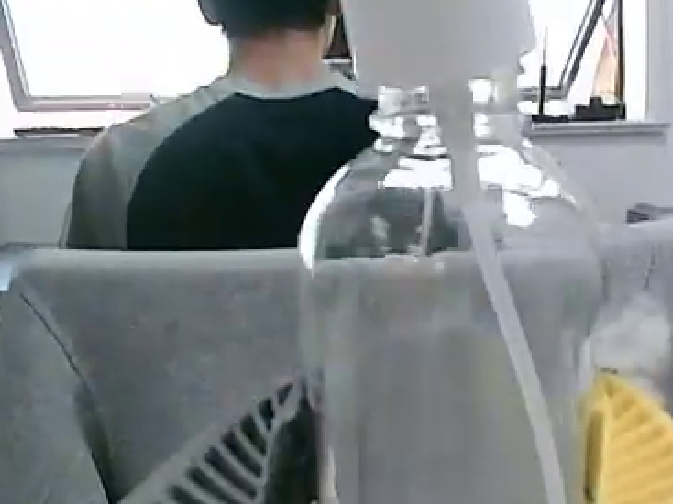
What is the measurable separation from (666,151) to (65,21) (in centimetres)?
161.6

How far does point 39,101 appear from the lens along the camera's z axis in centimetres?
212.8

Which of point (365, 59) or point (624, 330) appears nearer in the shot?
point (365, 59)

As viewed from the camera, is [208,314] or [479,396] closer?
[479,396]

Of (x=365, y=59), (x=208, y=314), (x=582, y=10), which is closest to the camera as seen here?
(x=365, y=59)

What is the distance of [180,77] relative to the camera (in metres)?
2.14

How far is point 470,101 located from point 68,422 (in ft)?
1.58

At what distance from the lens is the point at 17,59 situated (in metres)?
2.10

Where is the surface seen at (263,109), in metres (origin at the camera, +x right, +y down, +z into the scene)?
(-0.078, -0.153, 0.889)

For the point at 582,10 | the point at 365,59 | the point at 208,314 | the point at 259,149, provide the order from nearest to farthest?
1. the point at 365,59
2. the point at 208,314
3. the point at 259,149
4. the point at 582,10

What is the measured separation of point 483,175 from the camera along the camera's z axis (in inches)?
3.81

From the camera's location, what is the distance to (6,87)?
211.0 cm

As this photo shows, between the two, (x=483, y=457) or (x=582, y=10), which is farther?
(x=582, y=10)

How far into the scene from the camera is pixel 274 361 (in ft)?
1.71

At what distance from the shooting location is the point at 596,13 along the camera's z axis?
7.280 ft

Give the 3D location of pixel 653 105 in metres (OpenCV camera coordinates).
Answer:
(0.877, -0.406, 2.211)

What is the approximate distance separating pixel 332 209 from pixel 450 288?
0.02 metres

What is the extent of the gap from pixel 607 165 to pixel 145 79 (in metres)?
1.26

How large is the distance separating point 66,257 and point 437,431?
1.445ft

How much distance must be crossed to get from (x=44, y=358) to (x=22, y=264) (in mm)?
57

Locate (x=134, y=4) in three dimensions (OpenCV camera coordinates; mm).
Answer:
(-498, -616, 2097)

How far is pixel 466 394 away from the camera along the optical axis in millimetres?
103

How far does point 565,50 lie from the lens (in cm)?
223.1
